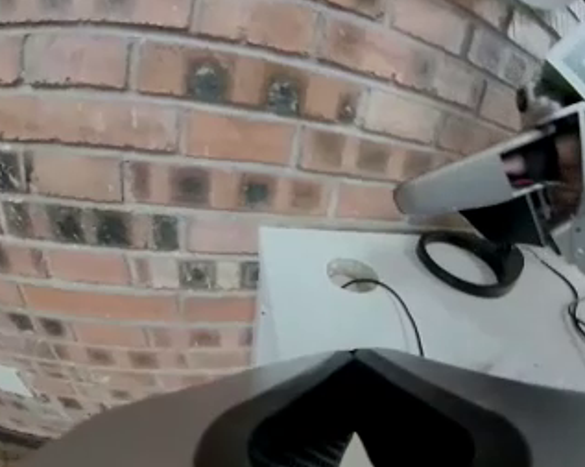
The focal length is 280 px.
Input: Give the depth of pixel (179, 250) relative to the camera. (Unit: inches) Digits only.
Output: 13.6
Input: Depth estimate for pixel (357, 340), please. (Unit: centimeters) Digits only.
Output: 21.8
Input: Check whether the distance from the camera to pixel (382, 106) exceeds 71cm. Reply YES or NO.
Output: NO
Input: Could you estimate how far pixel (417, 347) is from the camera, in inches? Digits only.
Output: 8.5
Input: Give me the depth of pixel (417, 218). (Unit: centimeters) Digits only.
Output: 38.9
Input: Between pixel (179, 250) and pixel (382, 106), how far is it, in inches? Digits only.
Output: 11.8
